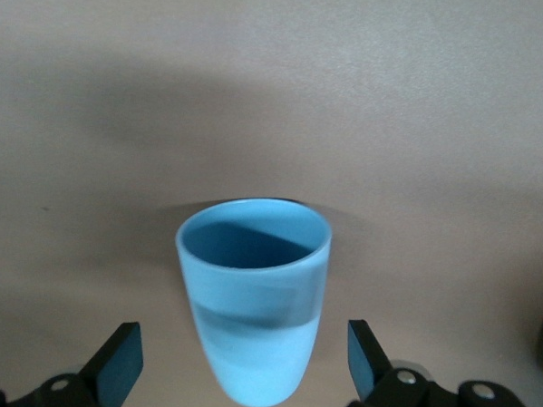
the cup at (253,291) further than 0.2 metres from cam No
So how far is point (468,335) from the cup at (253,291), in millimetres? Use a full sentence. Measured point to point, point (468,335) and the cup at (253,291) are 182 millimetres apart.
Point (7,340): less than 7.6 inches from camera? No
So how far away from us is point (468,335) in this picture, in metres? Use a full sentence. Along the camera's viewing axis, point (468,335) is 0.252 metres out.
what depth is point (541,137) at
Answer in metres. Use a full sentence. Relative to the camera, point (541,137) sits at a depth of 0.204 metres.
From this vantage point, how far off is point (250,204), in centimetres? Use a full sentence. From the viewpoint of this photo, point (250,204) is 21.4 centimetres away.
